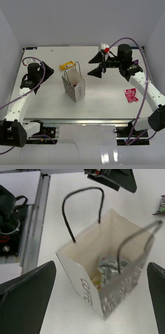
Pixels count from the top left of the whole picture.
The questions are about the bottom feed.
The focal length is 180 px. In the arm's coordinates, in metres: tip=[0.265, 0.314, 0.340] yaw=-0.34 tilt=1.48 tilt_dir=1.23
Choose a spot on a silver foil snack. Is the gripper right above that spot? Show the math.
Silver foil snack: at (109, 266)
Spot straight below the gripper: (105, 330)
Gap right in the image ≈ 0.009 m
Gap up in the image ≈ 0.139 m
Image right, in the arm's axes = (cos(yaw), sin(yaw)) = (cos(-0.34), sin(-0.34)) = (0.943, -0.333)
Image up, in the arm's axes = (-sin(yaw), cos(yaw)) = (0.333, 0.943)
Move = gap right × image right + gap up × image up = 0.009 × (0.943, -0.333) + 0.139 × (0.333, 0.943) = (0.055, 0.128) m
Target = tip + move = (0.265, 0.314) + (0.055, 0.128) = (0.320, 0.442) m
Distance to move = √(0.055² + 0.128²) = 0.139 m
Lined up (within 0.02 m)? 0.139 ≥ 0.02, so no
